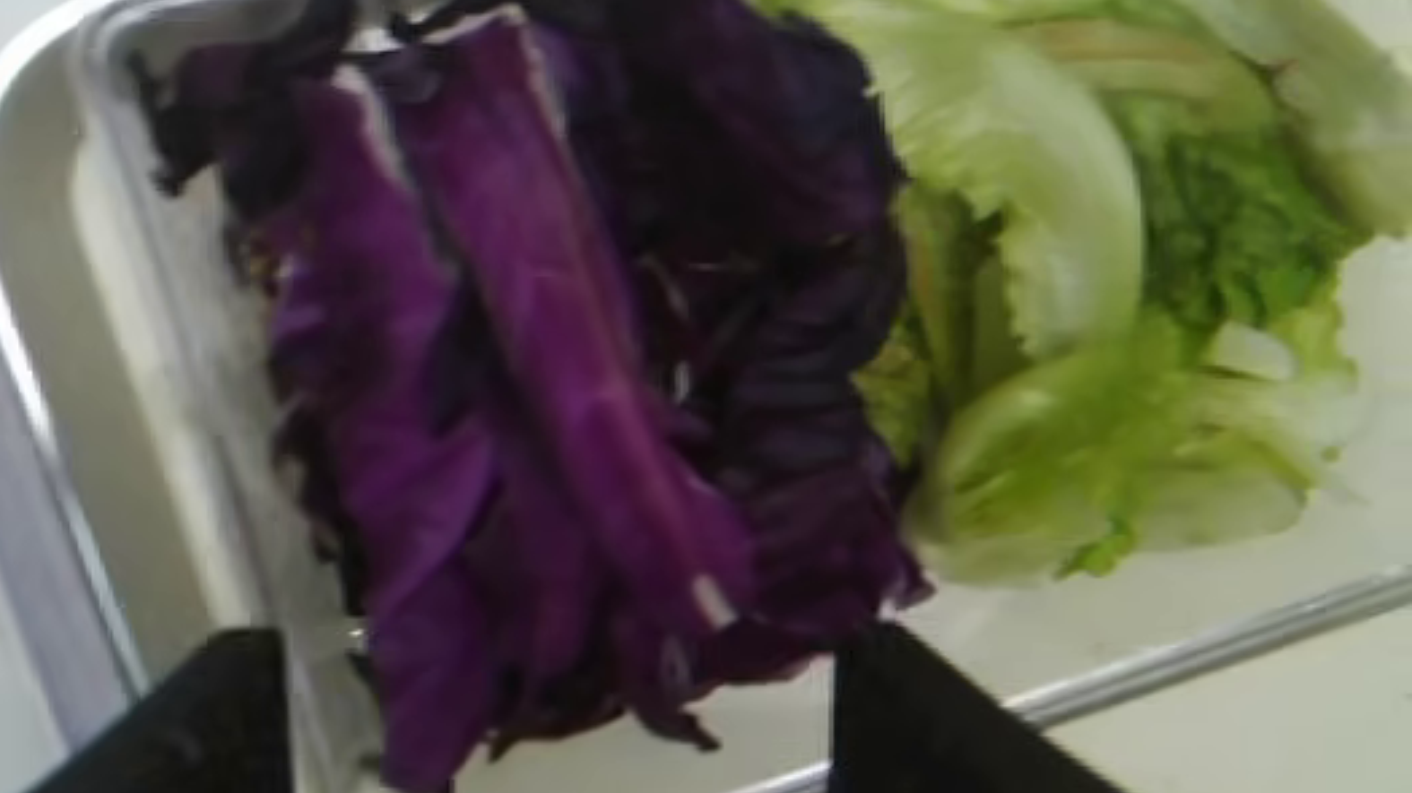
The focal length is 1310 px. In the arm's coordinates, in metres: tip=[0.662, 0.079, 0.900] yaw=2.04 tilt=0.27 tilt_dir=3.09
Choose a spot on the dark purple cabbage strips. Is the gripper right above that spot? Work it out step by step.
Dark purple cabbage strips: pixel (552, 399)
Going straight down, the gripper lands at: (483, 526)
Offset right in the image ~ 0.009 m
Offset up in the image ~ 0.020 m
Image right, in the arm's axes = (cos(yaw), sin(yaw)) = (cos(2.04), sin(2.04)) = (-0.452, 0.892)
Image up, in the arm's axes = (-sin(yaw), cos(yaw)) = (-0.892, -0.452)
Move = offset right * image right + offset up * image up = 0.009 * (-0.452, 0.892) + 0.020 * (-0.892, -0.452) = (-0.022, -0.001) m
New position = tip + move = (0.662, 0.079) + (-0.022, -0.001) = (0.640, 0.078) m
Length of the move = sqrt((-0.022)**2 + (-0.001)**2) = 0.022 m
Lined up (within 0.02 m)? 0.022 >= 0.02, so no
